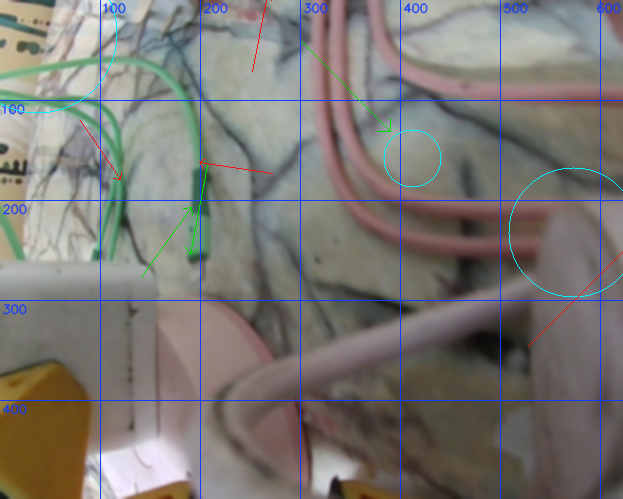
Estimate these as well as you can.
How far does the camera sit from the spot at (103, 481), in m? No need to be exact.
0.25 m
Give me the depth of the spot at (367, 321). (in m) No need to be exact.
0.09 m
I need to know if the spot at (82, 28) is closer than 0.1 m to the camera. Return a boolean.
false
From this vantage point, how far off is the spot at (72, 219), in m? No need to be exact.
0.26 m
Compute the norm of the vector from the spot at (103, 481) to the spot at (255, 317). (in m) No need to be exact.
0.25 m
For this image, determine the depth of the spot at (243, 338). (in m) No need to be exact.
0.12 m
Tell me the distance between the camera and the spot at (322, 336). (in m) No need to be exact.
0.10 m
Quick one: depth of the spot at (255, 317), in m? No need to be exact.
0.12 m
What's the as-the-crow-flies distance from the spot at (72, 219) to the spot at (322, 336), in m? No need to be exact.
0.24 m
